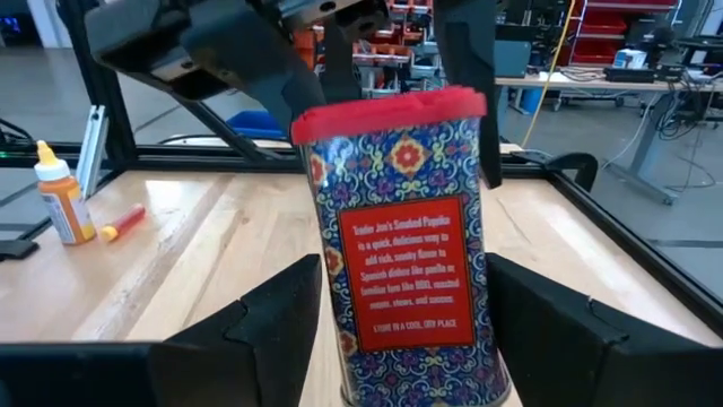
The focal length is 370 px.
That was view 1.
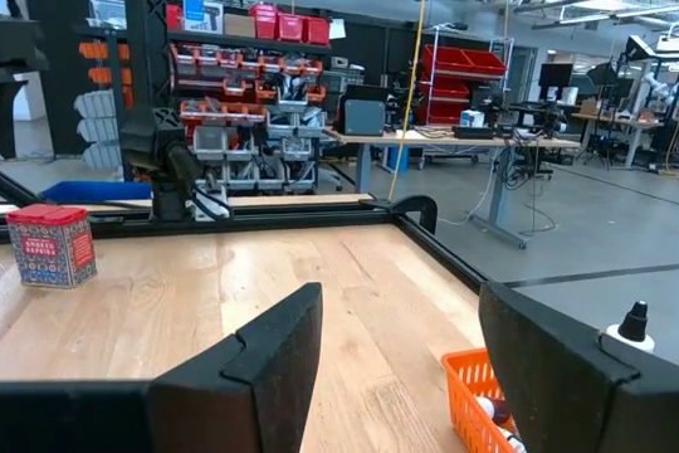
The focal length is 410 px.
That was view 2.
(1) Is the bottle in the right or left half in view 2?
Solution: right
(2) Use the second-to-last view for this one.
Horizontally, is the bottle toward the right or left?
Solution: left
